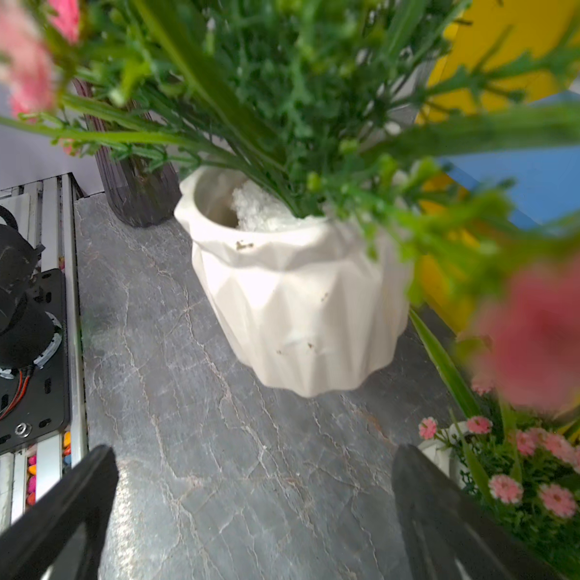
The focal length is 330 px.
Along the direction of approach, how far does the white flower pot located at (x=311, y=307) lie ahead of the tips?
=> 1.3 inches
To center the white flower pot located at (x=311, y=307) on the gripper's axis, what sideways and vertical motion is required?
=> right by 0.8 inches, up by 1.2 inches
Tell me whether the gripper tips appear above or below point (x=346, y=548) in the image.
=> above
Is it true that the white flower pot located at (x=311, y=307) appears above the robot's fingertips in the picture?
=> yes
